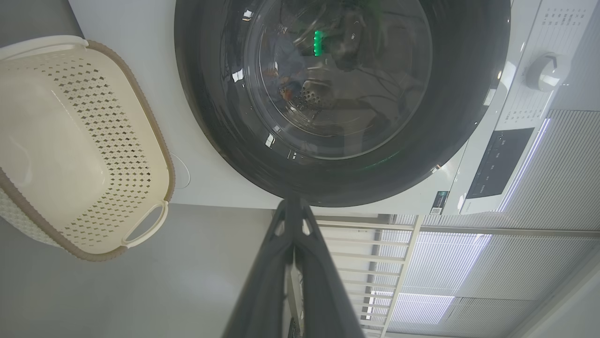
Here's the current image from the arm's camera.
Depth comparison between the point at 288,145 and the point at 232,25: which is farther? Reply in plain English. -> I'd go with the point at 288,145.
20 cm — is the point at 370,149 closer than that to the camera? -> no
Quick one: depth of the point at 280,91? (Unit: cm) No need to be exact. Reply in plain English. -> It's 41 cm away.
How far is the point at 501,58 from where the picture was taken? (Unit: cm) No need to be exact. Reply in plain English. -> The point at 501,58 sits about 26 cm away.
